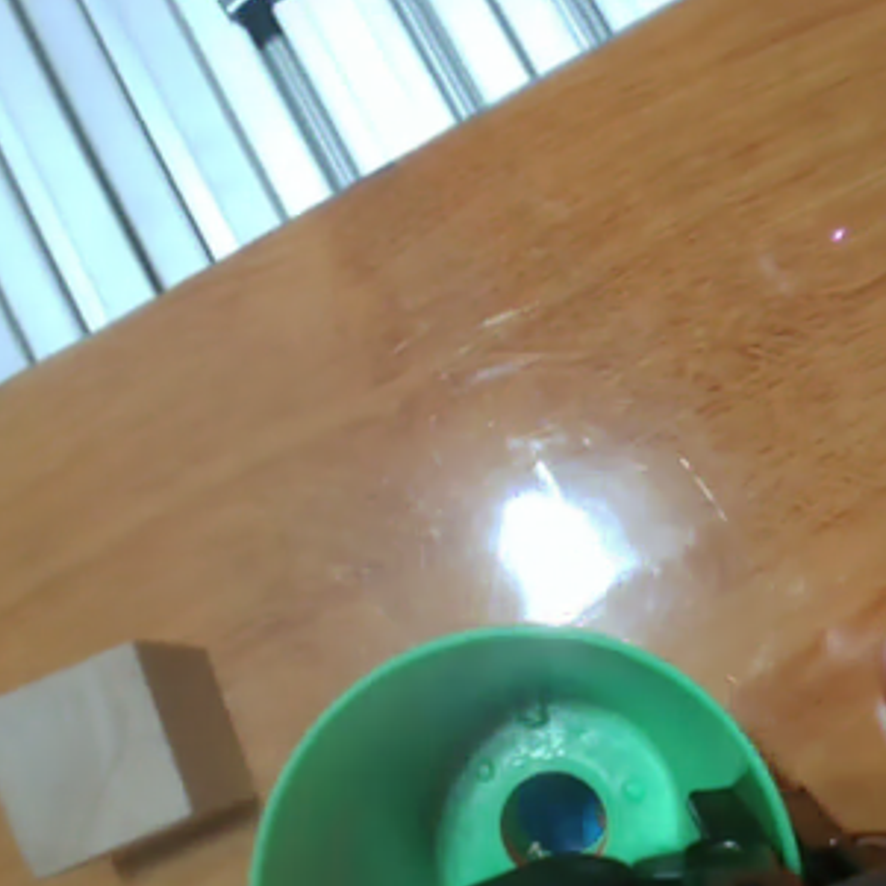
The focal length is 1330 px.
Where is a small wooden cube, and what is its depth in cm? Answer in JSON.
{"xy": [110, 740], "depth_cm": 34.7}
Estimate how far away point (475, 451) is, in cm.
40.0
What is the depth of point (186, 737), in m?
0.360
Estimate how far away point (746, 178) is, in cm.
40.2
